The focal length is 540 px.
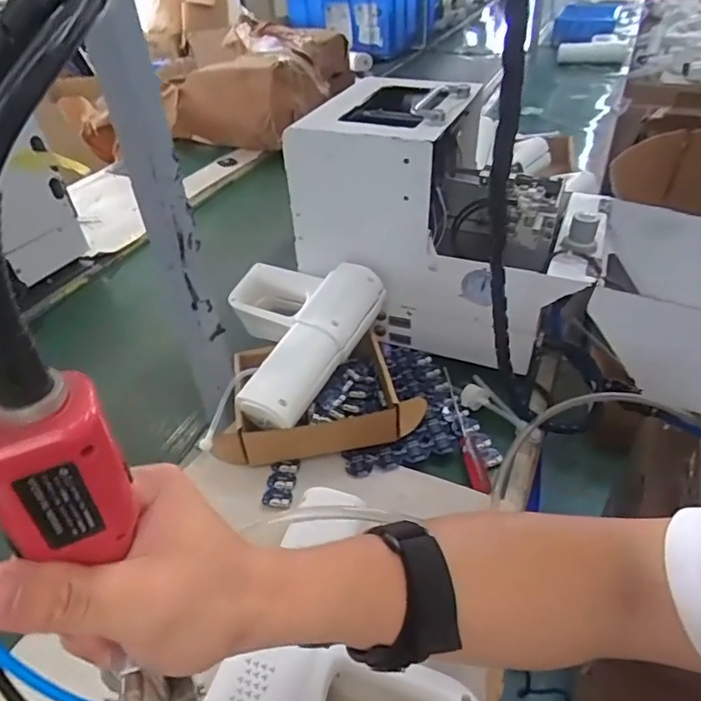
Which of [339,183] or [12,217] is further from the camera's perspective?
[12,217]

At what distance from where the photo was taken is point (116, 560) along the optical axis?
0.661 feet

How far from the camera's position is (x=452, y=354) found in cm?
67.3

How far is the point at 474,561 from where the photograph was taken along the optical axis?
299 mm

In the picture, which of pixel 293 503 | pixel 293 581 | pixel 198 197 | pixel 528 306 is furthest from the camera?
pixel 198 197

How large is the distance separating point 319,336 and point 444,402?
6.51 inches

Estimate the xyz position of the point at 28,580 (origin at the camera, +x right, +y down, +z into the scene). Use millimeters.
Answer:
(-104, 74, 174)

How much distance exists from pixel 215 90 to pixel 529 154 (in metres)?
0.711

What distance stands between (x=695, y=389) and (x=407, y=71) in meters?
1.965

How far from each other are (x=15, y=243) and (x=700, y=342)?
3.206 feet

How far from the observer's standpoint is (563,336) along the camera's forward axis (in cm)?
64.1

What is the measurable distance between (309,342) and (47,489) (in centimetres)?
40.1

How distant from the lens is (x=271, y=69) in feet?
3.831

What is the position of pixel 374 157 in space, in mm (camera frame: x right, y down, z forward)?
(25, -199, 557)

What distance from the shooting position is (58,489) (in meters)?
0.170

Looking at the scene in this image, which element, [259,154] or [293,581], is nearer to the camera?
[293,581]

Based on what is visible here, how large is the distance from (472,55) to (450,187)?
82.09 inches

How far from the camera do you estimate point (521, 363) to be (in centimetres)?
64.1

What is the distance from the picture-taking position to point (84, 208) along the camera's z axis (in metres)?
1.162

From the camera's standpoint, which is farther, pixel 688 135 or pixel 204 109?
pixel 688 135

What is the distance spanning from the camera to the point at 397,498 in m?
0.532

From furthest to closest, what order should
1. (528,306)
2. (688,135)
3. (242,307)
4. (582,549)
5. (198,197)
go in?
(688,135) > (198,197) > (242,307) > (528,306) > (582,549)

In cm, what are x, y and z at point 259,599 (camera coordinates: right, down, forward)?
(-4.0, 10.9, 23.6)
